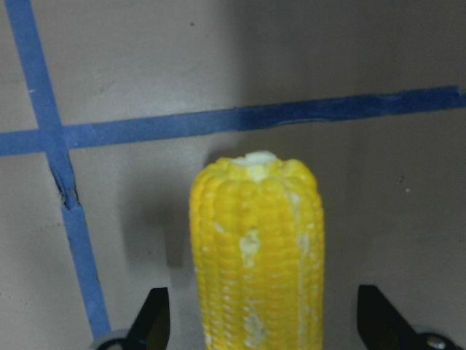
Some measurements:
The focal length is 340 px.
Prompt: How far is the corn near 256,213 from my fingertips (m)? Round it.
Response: 0.07

